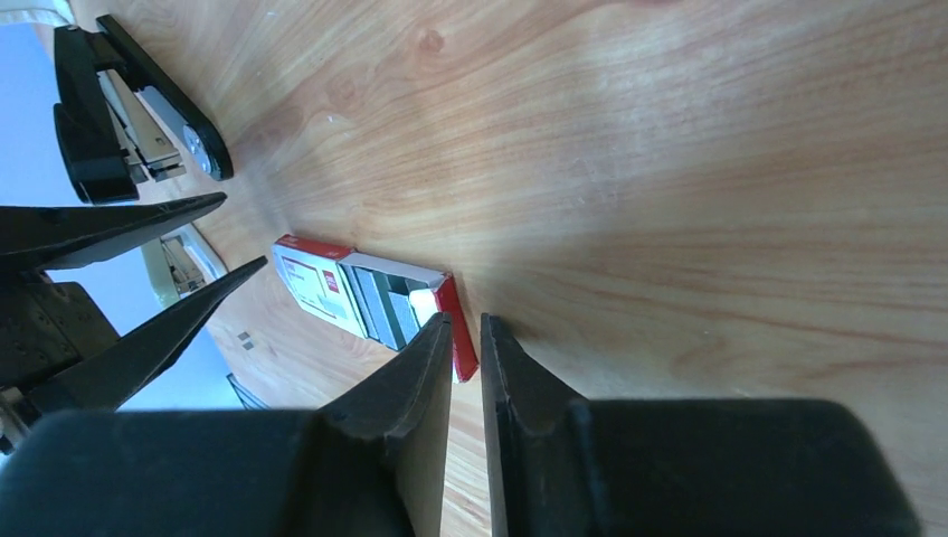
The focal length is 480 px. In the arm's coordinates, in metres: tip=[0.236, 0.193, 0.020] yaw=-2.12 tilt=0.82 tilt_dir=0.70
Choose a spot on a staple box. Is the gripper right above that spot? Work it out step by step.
Staple box: at (358, 293)
Where the gripper would land: (473, 308)
Gap right in the picture ≈ -0.054 m
Gap up in the picture ≈ -0.019 m, ignoring height (the point only appears above the landing spot because of the viewpoint)
Picture right, in the arm's axes = (cos(yaw), sin(yaw)) = (cos(-2.12), sin(-2.12)) = (-0.522, -0.853)
Picture up, in the arm's axes = (-sin(yaw), cos(yaw)) = (0.853, -0.522)
Move = gap right × picture right + gap up × picture up = -0.054 × (-0.522, -0.853) + (-0.019) × (0.853, -0.522) = (0.012, 0.056) m
Goal = tip + move = (0.236, 0.193) + (0.012, 0.056) = (0.248, 0.249) m
Length of the move = √(0.012² + 0.056²) = 0.057 m
Lined up (within 0.02 m)? 0.057 ≥ 0.02, so no
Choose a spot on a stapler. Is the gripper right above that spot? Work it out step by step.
Stapler: at (129, 112)
Where the gripper would land: (473, 308)
Gap right in the picture ≈ -0.240 m
Gap up in the picture ≈ 0.016 m
Picture right, in the arm's axes = (cos(yaw), sin(yaw)) = (cos(-2.12), sin(-2.12)) = (-0.522, -0.853)
Picture up, in the arm's axes = (-sin(yaw), cos(yaw)) = (0.853, -0.522)
Move = gap right × picture right + gap up × picture up = -0.240 × (-0.522, -0.853) + 0.016 × (0.853, -0.522) = (0.139, 0.196) m
Goal = tip + move = (0.236, 0.193) + (0.139, 0.196) = (0.375, 0.389) m
Length of the move = √(0.139² + 0.196²) = 0.240 m
Lined up (within 0.02 m)? 0.240 ≥ 0.02, so no
